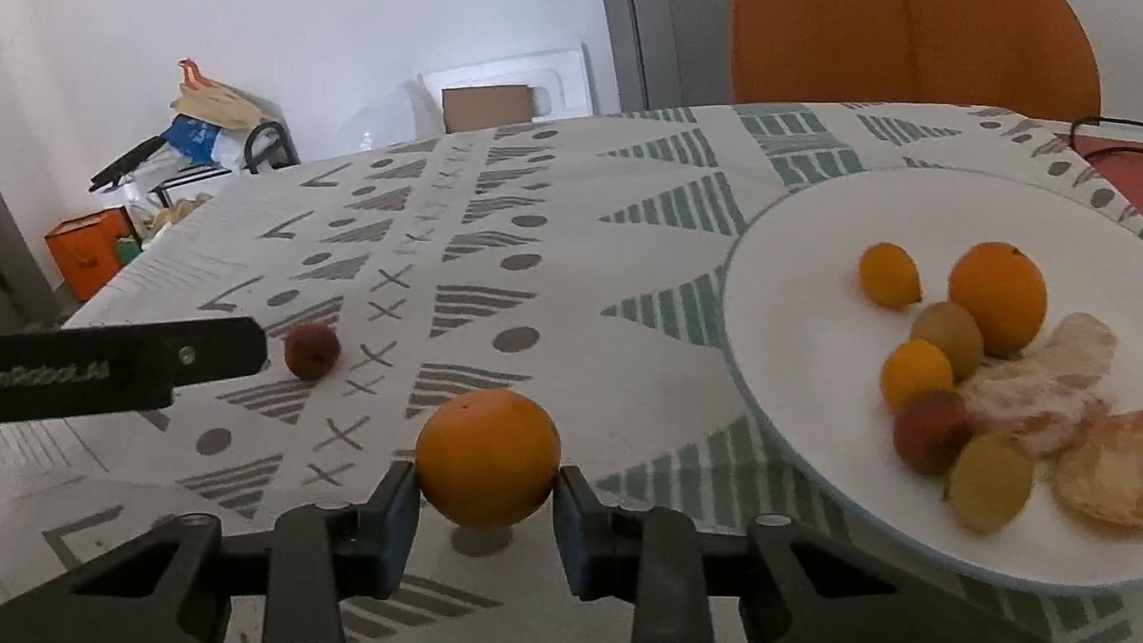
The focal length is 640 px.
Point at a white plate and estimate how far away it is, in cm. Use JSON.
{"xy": [809, 345], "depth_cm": 19.0}
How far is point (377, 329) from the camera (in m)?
0.286
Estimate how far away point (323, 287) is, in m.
0.319
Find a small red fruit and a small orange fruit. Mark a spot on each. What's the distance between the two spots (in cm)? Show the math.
Small red fruit: at (313, 345), depth ≈ 26.3 cm
Small orange fruit: at (488, 453), depth ≈ 12.3 cm
Offset in the image plane ≈ 7.7 cm
Depth offset = 26.3 − 12.3 = 14.0 cm
Straight-line distance = √(offset in the image plane² + depth offset²) = √(7.7² + 14.0²) = 16.0 cm
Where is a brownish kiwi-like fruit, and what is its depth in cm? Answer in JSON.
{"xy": [992, 472], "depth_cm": 12.4}
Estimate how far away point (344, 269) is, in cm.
33.3
